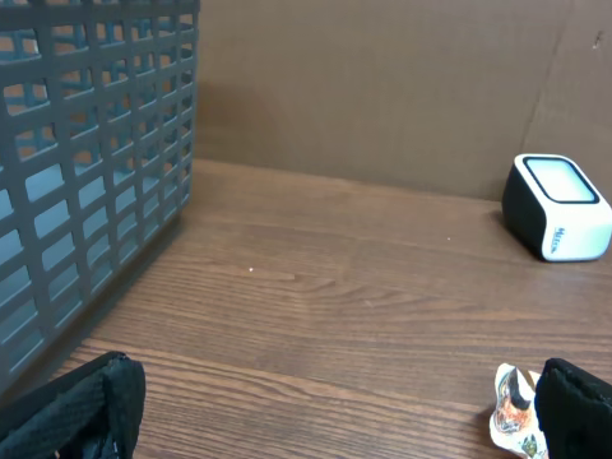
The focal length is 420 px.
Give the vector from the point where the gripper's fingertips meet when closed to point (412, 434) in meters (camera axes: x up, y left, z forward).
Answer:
(-0.100, -0.063, 0.170)

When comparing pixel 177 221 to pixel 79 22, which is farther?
pixel 177 221

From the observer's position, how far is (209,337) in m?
0.332

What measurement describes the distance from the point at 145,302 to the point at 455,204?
1.358ft

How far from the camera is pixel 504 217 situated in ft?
1.776

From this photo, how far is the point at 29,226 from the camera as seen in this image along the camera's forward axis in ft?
0.732

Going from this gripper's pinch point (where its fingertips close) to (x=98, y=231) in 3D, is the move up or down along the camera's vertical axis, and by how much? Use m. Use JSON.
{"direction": "up", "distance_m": 0.033}

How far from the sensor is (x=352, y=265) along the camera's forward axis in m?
0.427

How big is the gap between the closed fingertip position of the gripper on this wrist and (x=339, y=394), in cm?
21.2

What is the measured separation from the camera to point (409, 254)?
45.0cm

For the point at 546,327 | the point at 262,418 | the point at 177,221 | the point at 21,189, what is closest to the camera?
the point at 21,189

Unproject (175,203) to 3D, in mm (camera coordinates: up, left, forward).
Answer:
(25, 123, 403)

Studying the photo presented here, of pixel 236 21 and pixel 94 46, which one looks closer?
pixel 94 46

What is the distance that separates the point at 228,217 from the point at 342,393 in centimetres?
27.0

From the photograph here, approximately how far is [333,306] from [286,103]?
34.0cm

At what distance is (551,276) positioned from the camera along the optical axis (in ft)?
1.412

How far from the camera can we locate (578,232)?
434mm

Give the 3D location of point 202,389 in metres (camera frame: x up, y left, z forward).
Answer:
(-0.110, 0.071, 0.289)

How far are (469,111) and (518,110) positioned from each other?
6.2 centimetres

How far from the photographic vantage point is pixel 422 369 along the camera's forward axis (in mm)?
313

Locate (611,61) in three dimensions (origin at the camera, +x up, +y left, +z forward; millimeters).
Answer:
(205, -373, 474)

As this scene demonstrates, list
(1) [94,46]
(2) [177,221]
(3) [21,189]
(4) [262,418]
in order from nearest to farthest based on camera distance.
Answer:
(3) [21,189], (1) [94,46], (4) [262,418], (2) [177,221]

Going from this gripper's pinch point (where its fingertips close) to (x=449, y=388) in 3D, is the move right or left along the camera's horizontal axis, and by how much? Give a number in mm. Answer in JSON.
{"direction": "right", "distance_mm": 99}

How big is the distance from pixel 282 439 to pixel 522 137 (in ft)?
1.603

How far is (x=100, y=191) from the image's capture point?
0.931 feet

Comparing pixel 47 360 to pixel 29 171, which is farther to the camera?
pixel 47 360

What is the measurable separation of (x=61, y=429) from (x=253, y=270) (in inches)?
13.21
